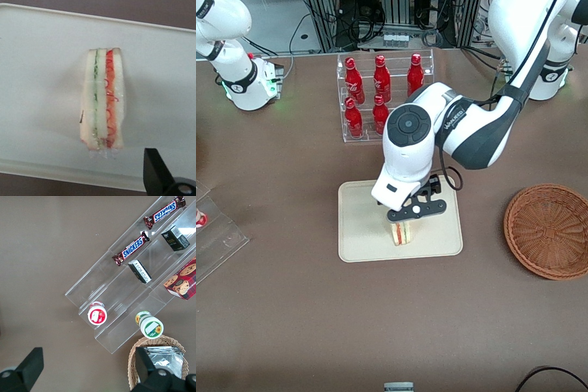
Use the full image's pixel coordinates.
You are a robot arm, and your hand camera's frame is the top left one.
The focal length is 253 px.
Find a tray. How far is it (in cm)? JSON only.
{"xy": [30, 80], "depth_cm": 38.8}
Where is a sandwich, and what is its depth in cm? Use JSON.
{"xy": [103, 103], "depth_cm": 33.6}
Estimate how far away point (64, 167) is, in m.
0.414
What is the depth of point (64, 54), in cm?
38.1
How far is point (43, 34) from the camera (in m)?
0.375
